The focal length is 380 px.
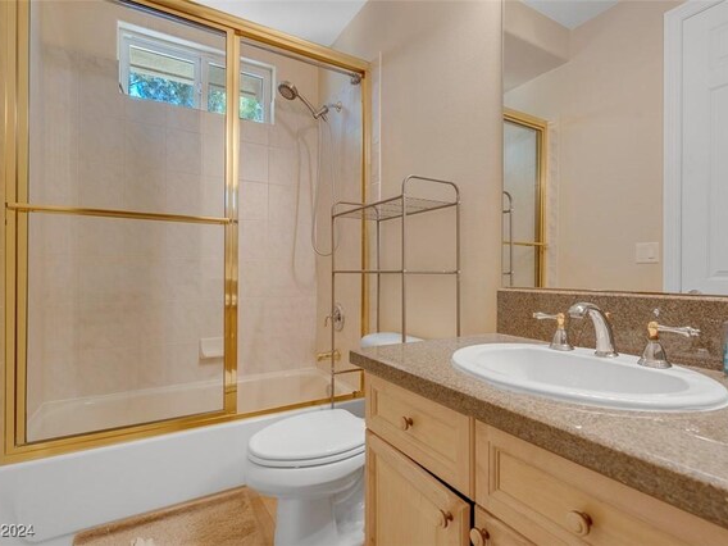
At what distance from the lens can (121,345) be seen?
6.99 feet

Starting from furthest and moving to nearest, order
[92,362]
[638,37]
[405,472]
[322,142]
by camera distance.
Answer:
1. [322,142]
2. [92,362]
3. [638,37]
4. [405,472]

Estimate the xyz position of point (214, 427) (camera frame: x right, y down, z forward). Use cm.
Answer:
(-67, 69, 172)

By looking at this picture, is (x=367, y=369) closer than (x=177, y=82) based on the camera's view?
Yes

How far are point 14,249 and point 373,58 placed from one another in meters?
1.85

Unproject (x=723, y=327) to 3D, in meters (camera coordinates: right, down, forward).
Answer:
(0.71, 0.11, 0.74)

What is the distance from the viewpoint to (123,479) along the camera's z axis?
153cm

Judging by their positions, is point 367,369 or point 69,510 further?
point 69,510

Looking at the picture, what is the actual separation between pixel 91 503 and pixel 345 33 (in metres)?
2.65

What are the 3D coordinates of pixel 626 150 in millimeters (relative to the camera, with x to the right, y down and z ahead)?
(686, -320, 982)

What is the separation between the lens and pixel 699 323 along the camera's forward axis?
801 mm

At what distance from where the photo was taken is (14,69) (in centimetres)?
148

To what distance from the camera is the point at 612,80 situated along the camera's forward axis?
3.32 ft

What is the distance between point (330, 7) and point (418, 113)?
940 mm

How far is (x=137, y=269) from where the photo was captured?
2158mm

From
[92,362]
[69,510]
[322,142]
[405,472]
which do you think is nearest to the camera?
[405,472]

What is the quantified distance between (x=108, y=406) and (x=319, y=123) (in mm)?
2050

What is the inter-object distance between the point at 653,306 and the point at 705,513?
0.65m

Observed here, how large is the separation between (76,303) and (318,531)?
1659 mm

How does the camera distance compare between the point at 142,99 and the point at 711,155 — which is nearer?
the point at 711,155

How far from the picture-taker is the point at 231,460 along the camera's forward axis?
1.74 metres

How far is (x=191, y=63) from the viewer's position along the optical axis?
2101mm

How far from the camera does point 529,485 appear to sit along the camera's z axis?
0.55m
